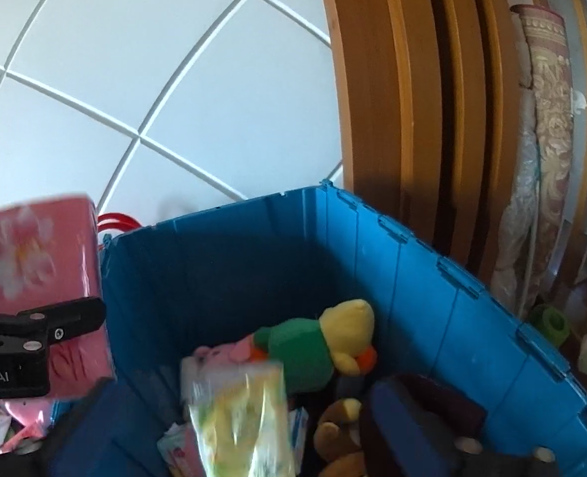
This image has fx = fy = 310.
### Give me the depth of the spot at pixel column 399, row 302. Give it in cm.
38.1 cm, roughly.

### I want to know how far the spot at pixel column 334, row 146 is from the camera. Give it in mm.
714 mm or so.

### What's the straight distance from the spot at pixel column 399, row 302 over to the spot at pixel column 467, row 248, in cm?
I'd say 49.7 cm.

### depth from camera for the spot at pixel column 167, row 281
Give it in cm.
52.1 cm or so.

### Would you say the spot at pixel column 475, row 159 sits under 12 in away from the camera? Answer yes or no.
no

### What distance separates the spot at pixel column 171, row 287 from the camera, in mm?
The depth is 527 mm.

